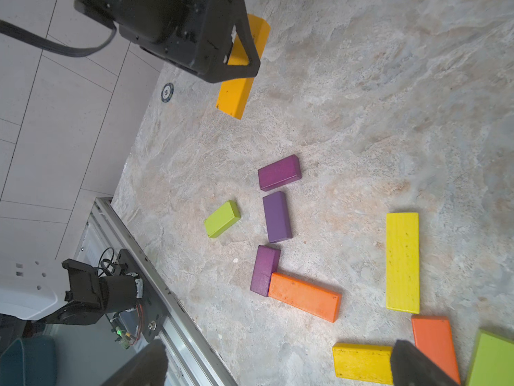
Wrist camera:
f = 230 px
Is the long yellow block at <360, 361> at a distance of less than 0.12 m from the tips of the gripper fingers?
Nope.
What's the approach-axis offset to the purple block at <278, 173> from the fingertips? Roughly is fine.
Roughly 25 cm.
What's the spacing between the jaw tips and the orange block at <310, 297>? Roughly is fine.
Something like 19 cm.
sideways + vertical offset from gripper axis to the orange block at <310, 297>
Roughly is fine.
It's 4 cm right and 11 cm down in the gripper's frame.
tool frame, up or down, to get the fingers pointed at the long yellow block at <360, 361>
The gripper should go down.
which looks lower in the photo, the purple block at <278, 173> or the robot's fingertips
The robot's fingertips are lower in the photo.
